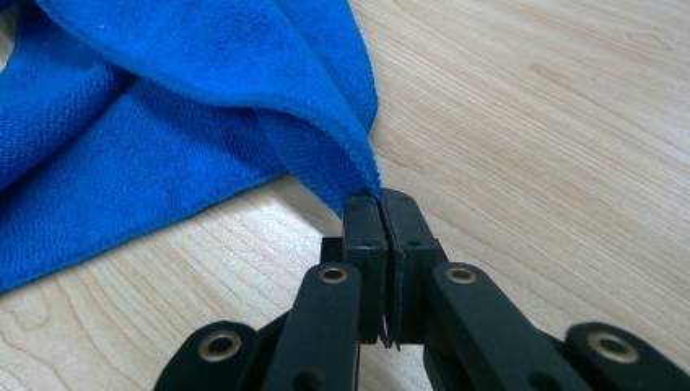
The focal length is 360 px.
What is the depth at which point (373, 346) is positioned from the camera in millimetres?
117

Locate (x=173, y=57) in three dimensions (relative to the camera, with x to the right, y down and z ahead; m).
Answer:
(-0.073, -0.058, 0.149)

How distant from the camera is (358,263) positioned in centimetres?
7.6

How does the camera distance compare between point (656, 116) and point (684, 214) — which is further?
point (656, 116)

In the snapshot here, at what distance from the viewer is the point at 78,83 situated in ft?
0.495

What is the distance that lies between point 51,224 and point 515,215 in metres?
0.170

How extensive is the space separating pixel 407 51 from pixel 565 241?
0.393 feet

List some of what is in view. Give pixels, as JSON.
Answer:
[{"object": "blue microfibre cloth", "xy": [202, 105]}]

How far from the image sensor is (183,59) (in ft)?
0.486

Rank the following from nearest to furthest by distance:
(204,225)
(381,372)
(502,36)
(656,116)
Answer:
(381,372) < (204,225) < (656,116) < (502,36)

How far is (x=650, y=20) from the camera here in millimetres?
196

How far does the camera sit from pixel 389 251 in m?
0.081

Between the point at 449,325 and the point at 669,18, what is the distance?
24.3 centimetres

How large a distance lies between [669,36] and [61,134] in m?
0.298

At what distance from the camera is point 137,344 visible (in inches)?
4.63

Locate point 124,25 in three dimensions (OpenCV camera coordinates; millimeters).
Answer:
(-105, -81, 168)

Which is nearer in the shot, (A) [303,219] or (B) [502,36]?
(A) [303,219]

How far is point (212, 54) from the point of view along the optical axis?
147 millimetres
